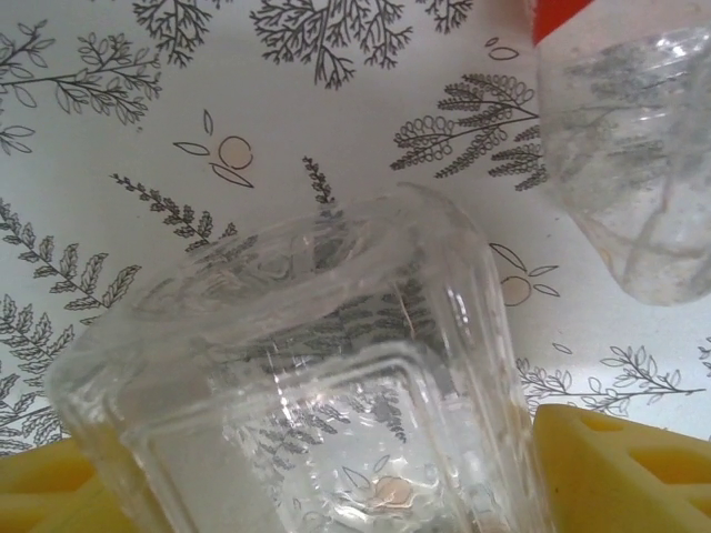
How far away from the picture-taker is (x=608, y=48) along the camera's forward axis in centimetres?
9.1

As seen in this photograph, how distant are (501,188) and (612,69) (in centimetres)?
3.4

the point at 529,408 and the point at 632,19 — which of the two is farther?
the point at 529,408

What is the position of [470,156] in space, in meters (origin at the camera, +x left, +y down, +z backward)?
(-0.025, -0.025, -0.097)

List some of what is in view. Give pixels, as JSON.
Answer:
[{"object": "clear bottle", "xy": [312, 334]}]

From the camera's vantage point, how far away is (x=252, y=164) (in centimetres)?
9.6

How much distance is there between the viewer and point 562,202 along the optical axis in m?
0.100

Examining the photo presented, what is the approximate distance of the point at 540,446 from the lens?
0.295 feet

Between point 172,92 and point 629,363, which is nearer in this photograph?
point 172,92

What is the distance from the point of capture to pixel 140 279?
0.338ft

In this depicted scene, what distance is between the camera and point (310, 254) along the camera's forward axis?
0.101 metres

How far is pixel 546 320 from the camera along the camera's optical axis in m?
0.108

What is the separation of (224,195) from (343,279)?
0.033 metres

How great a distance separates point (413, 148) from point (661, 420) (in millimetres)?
101

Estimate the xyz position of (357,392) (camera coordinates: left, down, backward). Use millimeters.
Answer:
(0, 28, -96)

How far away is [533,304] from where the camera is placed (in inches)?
4.21

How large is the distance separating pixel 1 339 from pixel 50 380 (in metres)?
0.015
